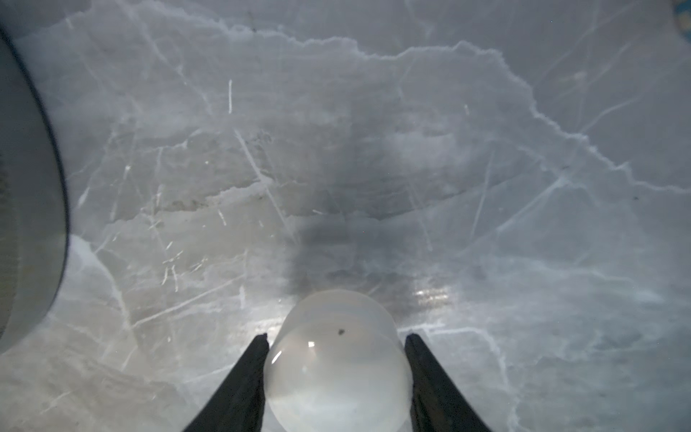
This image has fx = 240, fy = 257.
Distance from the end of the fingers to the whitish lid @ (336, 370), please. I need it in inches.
0.6 in.
